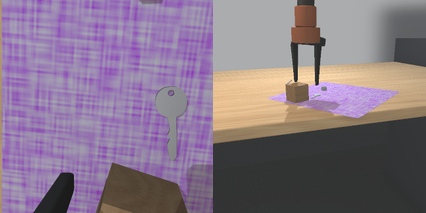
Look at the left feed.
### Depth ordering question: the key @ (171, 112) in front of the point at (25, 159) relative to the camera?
yes

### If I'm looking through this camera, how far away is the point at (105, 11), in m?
0.142 meters

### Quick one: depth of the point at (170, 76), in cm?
14.4 centimeters

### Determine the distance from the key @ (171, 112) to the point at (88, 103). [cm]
5.4 centimeters

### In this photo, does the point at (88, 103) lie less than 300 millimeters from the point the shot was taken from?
yes

